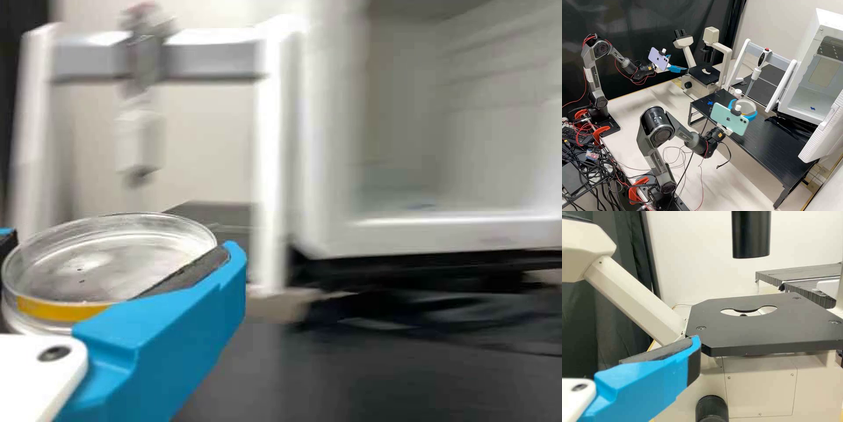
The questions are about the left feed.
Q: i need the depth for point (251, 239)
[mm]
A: about 574 millimetres
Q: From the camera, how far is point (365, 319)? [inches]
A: about 14.1 inches
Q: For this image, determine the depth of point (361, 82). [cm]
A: about 61.7 centimetres
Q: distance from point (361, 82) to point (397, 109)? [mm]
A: about 77 millimetres
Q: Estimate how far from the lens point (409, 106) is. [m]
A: about 0.645 metres
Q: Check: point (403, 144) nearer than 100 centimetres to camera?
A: yes
